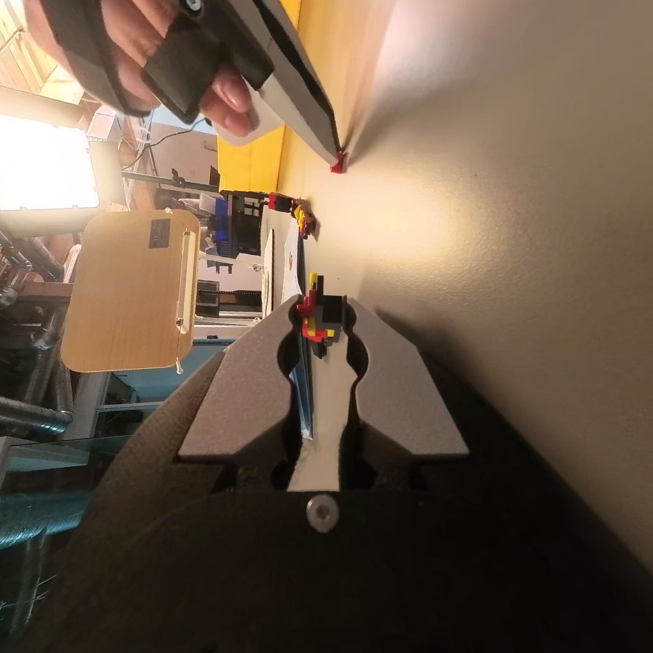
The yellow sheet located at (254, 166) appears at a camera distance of 48.1 centimeters.
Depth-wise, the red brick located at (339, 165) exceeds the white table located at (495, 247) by 11.6 centimeters.
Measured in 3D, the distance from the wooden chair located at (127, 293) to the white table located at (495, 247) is 63.9 centimeters.
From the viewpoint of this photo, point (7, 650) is 257.6 centimeters away.
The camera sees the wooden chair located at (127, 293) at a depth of 53.9 centimeters.
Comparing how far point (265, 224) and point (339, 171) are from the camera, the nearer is point (339, 171).
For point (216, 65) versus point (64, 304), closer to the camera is point (216, 65).
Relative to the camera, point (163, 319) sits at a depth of 52.5 centimeters.
